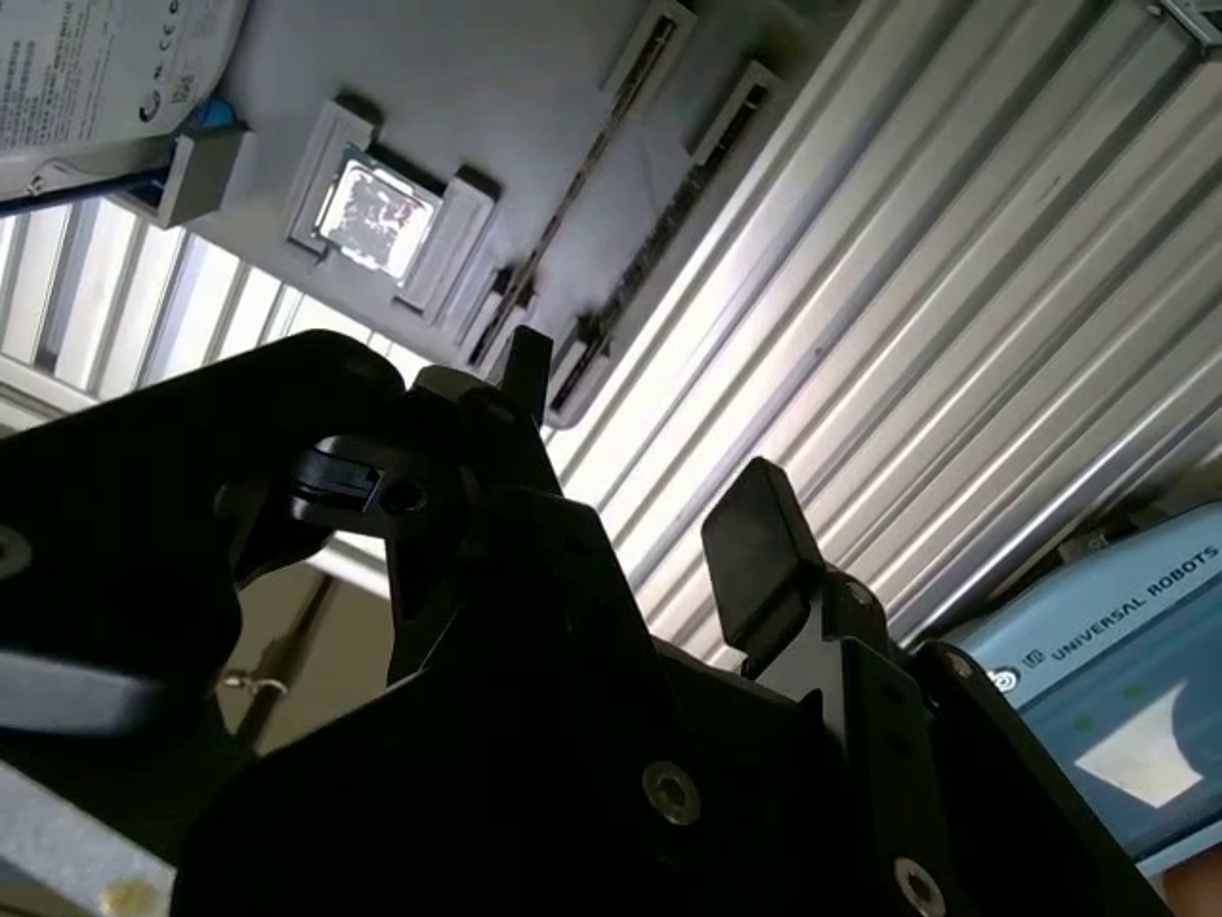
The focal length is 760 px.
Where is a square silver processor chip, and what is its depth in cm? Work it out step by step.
Pixel: (375, 218)
Endpoints: (330, 193), (422, 240)
Span in pixels = √((422 − 330)² + (240 − 193)²) = 103 px
True span ≈ 3.5 cm
Distance = focal length × true span / span in pixels = 760 × 3.5 / 103 = 25.8 cm
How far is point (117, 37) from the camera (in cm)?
19.3
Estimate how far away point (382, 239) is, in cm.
27.3
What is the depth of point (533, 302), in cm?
29.6
